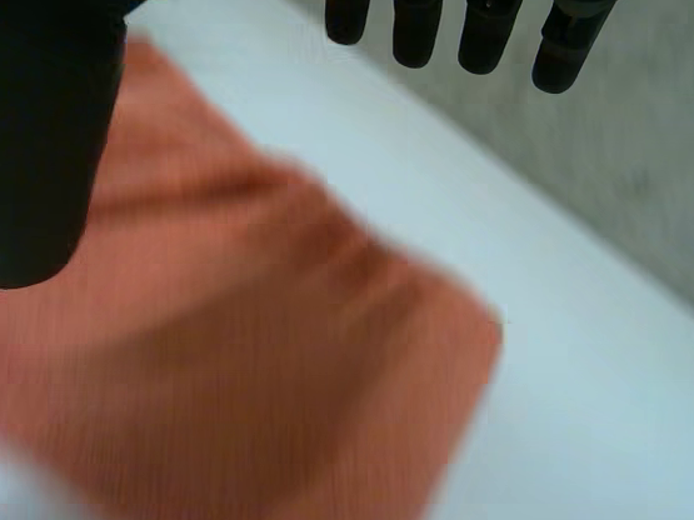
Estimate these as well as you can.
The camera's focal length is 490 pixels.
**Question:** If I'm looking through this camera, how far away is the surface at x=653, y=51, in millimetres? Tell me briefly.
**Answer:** The estimated depth of the surface at x=653, y=51 from the camera is 492 mm.

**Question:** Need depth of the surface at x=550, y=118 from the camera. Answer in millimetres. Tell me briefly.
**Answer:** The z-distance from the camera to the surface at x=550, y=118 is 565 mm.

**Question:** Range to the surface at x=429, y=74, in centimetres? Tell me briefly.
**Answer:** In camera coordinates, the surface at x=429, y=74 has a depth of 62.6 cm.

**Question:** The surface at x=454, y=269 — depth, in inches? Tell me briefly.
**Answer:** Relative to the camera, the surface at x=454, y=269 sits at a depth of 16.1 in.

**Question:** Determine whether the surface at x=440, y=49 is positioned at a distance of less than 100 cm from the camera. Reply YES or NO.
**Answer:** YES

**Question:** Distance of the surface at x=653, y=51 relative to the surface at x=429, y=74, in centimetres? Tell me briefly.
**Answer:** The straight-line distance between the surface at x=429, y=74 and the surface at x=653, y=51 is 24.2 cm.

